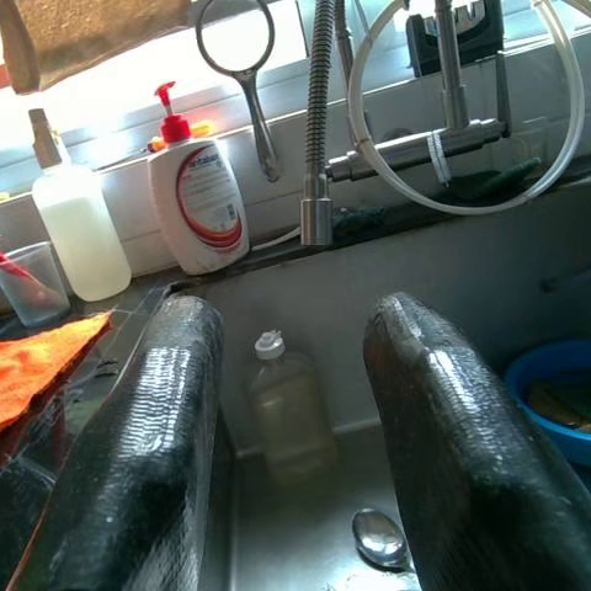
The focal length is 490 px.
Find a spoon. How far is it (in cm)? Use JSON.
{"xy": [379, 536], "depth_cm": 43.1}
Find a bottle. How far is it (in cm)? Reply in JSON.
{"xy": [287, 400], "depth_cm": 49.7}
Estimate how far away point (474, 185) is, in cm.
50.4
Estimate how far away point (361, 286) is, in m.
0.519
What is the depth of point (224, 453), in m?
0.528
